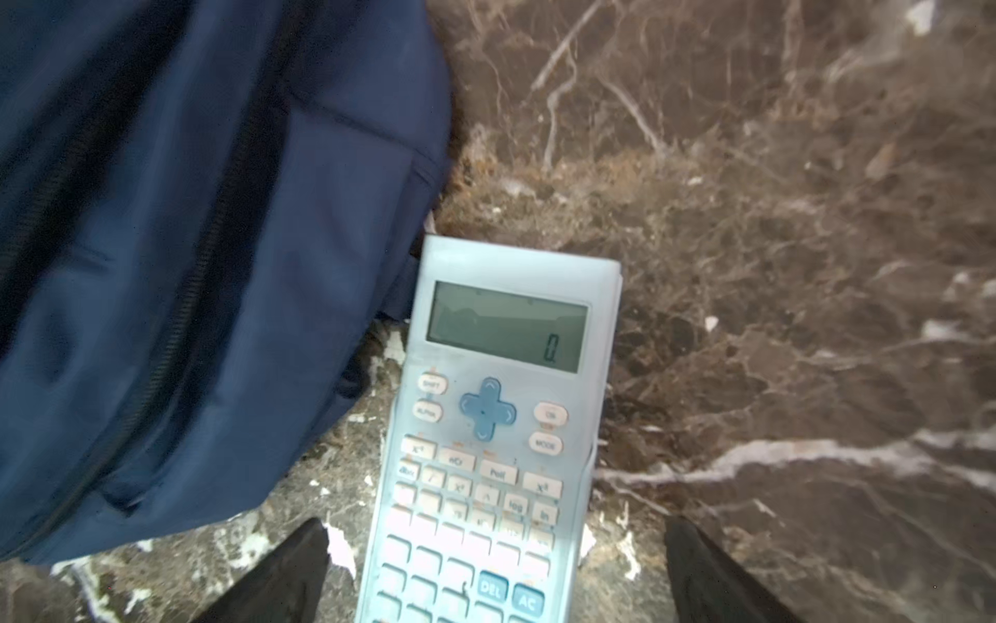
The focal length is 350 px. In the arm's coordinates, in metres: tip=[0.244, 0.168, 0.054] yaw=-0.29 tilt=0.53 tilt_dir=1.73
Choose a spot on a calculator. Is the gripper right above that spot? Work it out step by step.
Calculator: pixel (496, 411)
Spot straight below the gripper: (514, 459)
Offset right in the image ~ -0.007 m
Offset up in the image ~ 0.017 m
Image right, in the arm's axes = (cos(yaw), sin(yaw)) = (cos(-0.29), sin(-0.29)) = (0.958, -0.286)
Image up, in the arm's axes = (-sin(yaw), cos(yaw)) = (0.286, 0.958)
Move = offset right * image right + offset up * image up = -0.007 * (0.958, -0.286) + 0.017 * (0.286, 0.958) = (-0.002, 0.018) m
Goal = tip + move = (0.244, 0.168) + (-0.002, 0.018) = (0.242, 0.186) m
Length of the move = sqrt((-0.002)**2 + 0.018**2) = 0.018 m
Lined up (within 0.02 m)? 0.018 < 0.02, so yes
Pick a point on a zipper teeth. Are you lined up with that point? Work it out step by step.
Zipper teeth: pixel (288, 29)
Spot straight below the gripper: (514, 459)
Offset right in the image ~ -0.062 m
Offset up in the image ~ 0.131 m
Image right, in the arm's axes = (cos(yaw), sin(yaw)) = (cos(-0.29), sin(-0.29)) = (0.958, -0.286)
Image up, in the arm's axes = (-sin(yaw), cos(yaw)) = (0.286, 0.958)
Move = offset right * image right + offset up * image up = -0.062 * (0.958, -0.286) + 0.131 * (0.286, 0.958) = (-0.022, 0.143) m
Goal = tip + move = (0.244, 0.168) + (-0.022, 0.143) = (0.222, 0.311) m
Length of the move = sqrt((-0.022)**2 + 0.143**2) = 0.145 m
Lined up (within 0.02 m)? 0.145 >= 0.02, so no
